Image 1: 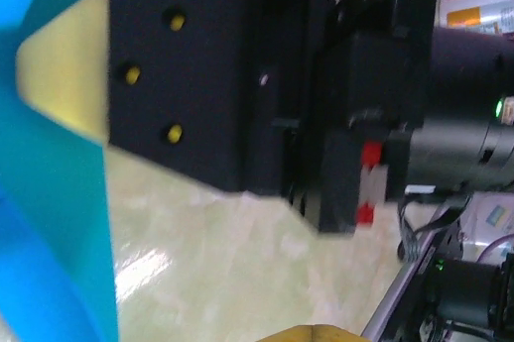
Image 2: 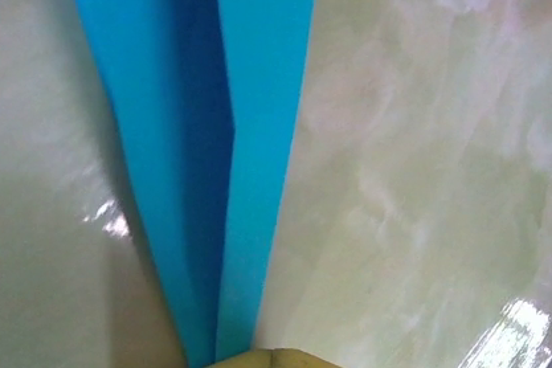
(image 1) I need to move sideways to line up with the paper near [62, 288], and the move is 82 mm to the left.
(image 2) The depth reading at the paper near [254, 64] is 73 mm.
